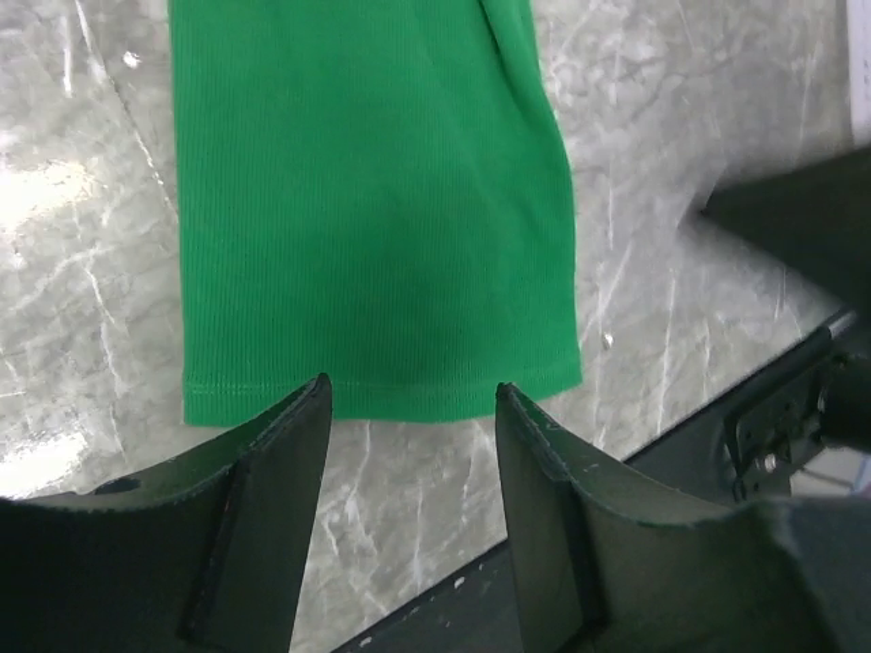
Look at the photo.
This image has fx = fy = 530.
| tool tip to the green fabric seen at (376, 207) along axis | 0.091m |
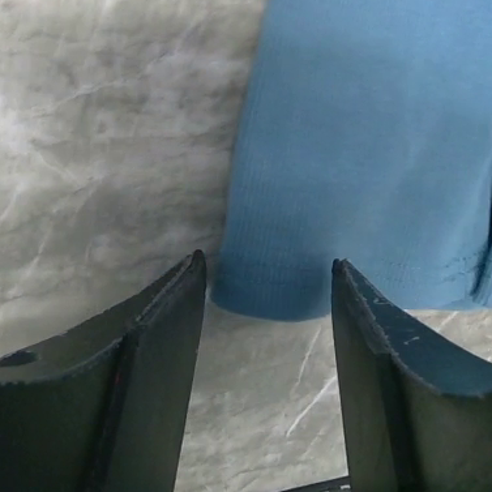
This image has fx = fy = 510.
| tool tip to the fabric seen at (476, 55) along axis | 0.064m |
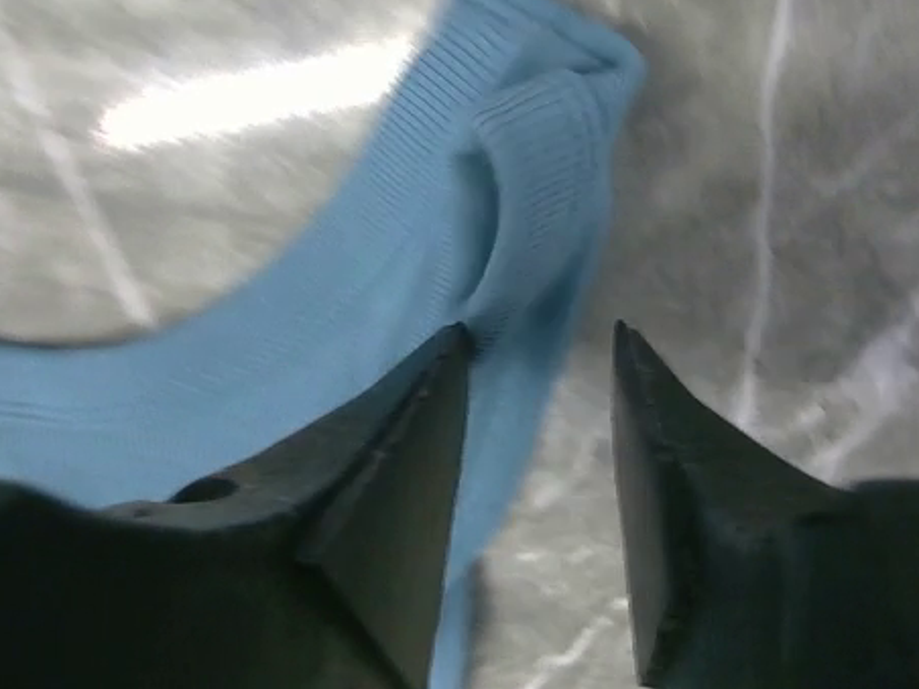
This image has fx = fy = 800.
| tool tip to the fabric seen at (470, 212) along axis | 0.021m |
